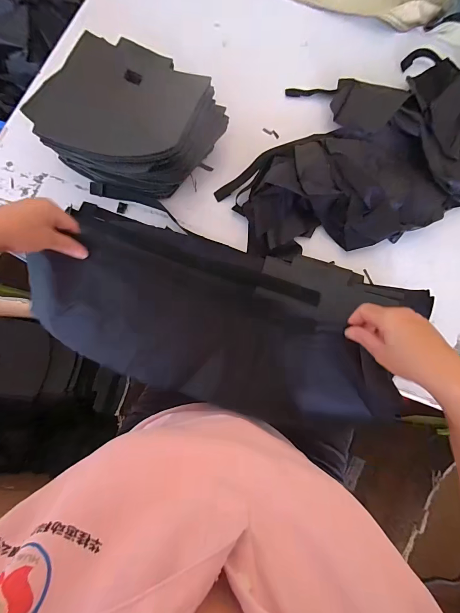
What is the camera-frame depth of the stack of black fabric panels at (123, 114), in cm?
50.6
